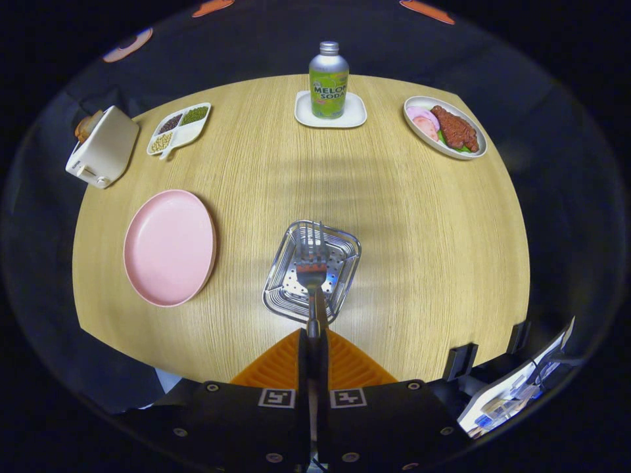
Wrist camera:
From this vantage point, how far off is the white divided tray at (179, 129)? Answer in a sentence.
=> The depth is 35.4 cm.
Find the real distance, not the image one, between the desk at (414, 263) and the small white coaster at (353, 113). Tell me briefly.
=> About 33.9 cm.
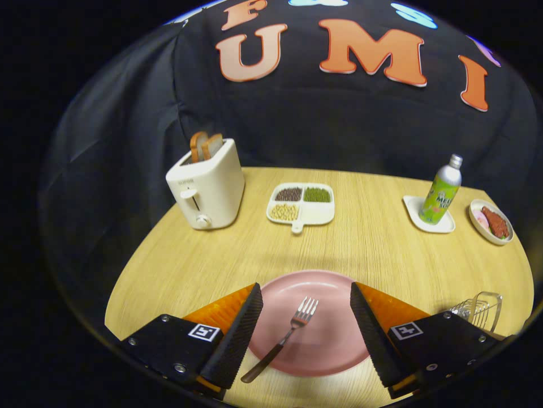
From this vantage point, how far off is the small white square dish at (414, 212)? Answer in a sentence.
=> The depth is 36.6 cm.
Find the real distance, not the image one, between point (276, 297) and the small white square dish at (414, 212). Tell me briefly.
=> About 39.8 cm.
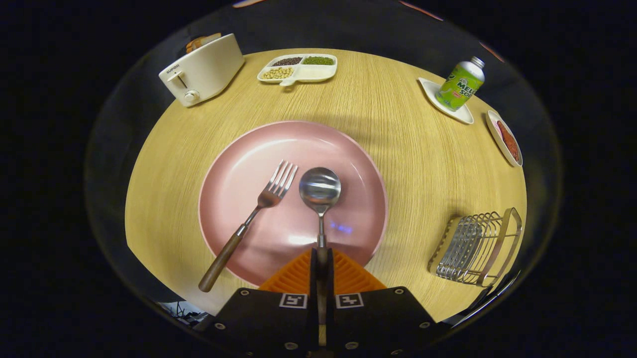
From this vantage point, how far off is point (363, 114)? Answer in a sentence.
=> The depth is 22.1 cm.
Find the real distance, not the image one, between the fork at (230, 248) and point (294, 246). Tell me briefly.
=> About 6.9 cm.
